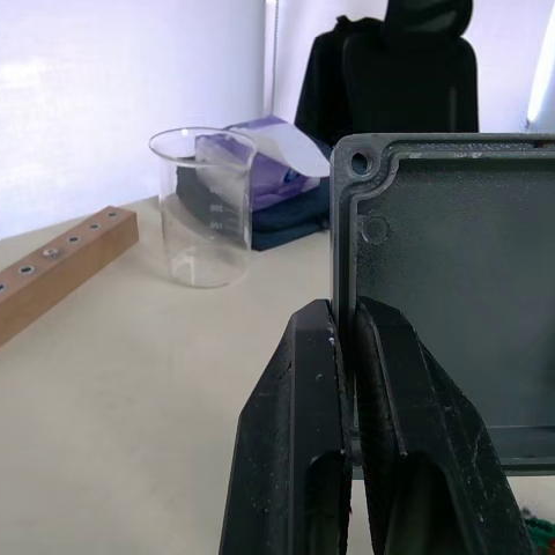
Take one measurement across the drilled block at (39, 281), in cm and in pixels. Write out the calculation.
Real span: about 4.9 cm
Edges: (24, 257), (54, 305)
Apparent span = sqrt((54 - 24)^2 + (305 - 257)^2) = 57 px
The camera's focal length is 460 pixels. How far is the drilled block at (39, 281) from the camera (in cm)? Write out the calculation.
Distance from the camera = focal length * real span / apparent span = 460 * 4.9 / 57 = 39.5 cm
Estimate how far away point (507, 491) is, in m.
0.06
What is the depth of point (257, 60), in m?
0.90
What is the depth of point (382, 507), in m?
0.06
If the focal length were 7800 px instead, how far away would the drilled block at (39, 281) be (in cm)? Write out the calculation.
Distance from the camera = focal length * real span / apparent span = 7800 * 4.9 / 57 = 670.5 cm
